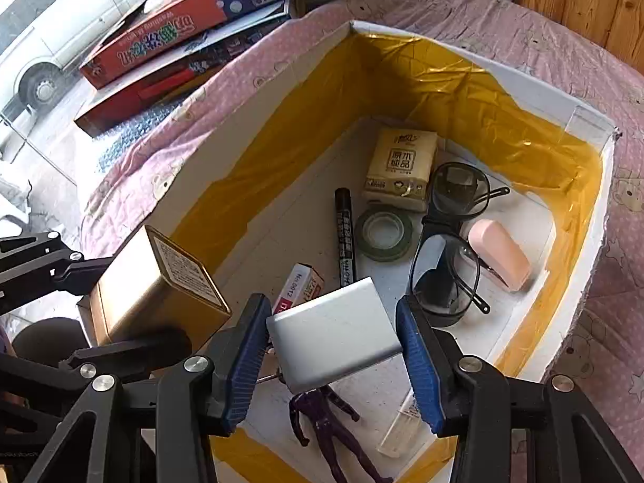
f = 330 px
Of the two sideways gaps around the pink eraser, is the gap to the left border the smaller one? Answer in JSON.
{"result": "no"}
Suppose a cable pulls the white charger and the pink eraser toward the lens at the same speed. Does the pink eraser arrive first? Answer in JSON.
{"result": "no"}
Someone meant to say 'the left one' of the pink eraser and the white charger, as the camera sees them, but said 'the right one' by mistake. Which did they intend, the white charger or the pink eraser? Answer in JSON.
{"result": "the white charger"}
If you ran a tape measure from the lens to each object, which of the white charger or the pink eraser would give the smaller reading? Answer in JSON.
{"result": "the white charger"}
